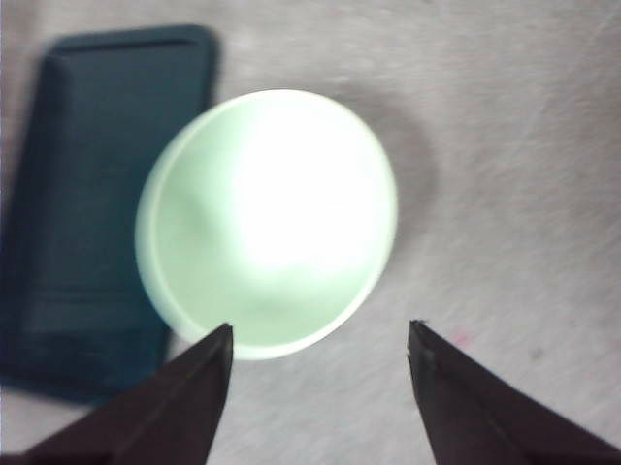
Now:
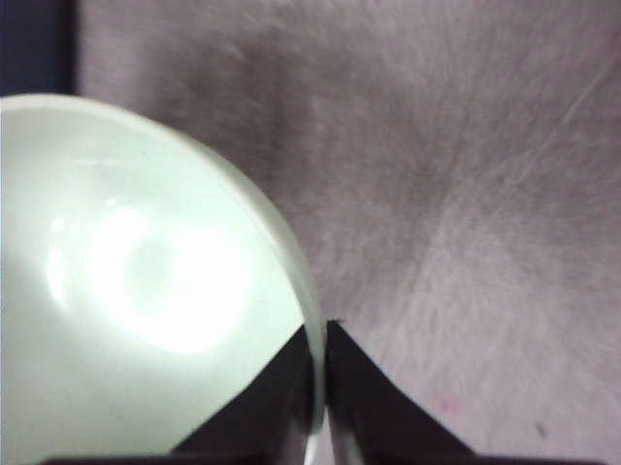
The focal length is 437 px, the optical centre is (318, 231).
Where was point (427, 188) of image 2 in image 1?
[439, 185]
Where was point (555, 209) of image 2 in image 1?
[524, 194]
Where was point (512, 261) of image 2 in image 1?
[500, 229]
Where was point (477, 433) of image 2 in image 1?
[488, 360]
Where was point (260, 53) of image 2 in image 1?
hidden
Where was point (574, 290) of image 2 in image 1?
[544, 246]
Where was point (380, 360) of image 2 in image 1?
[412, 308]
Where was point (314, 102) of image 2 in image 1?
hidden
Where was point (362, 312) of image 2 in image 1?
[398, 273]
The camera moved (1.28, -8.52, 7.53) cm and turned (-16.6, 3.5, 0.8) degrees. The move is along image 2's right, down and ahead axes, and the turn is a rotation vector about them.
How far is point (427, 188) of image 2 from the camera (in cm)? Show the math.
Same point in image 1: (439, 185)
Lens distortion: small
Corrected for the turn = (439, 185) rotated by (16.6, -3.5, -0.8) degrees = (417, 49)
Parallax in y = 49 − 188 = -139 px
Pixels from centre = 49 − 231 = -182 px
Depth = (focal length × move down − pixels from centre × move ahead) / parallax = (437 × (-8.52) − (-182) × 7.53) / (-139) = (-3723.24 − (-1370.46)) / (-139) = -2352.78 / (-139) = 16.9 cm
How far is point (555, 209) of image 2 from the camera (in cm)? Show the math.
Same point in image 1: (524, 194)
Lens distortion: small
Corrected for the turn = (524, 194) rotated by (16.6, -3.5, -0.8) degrees = (504, 59)
Parallax in y = 59 − 209 = -150 px
Pixels from centre = 59 − 231 = -172 px
Depth = (focal length × move down − pixels from centre × move ahead) / parallax = (437 × (-8.52) − (-172) × 7.53) / (-150) = (-3723.24 − (-1295.16)) / (-150) = -2428.08 / (-150) = 16.2 cm
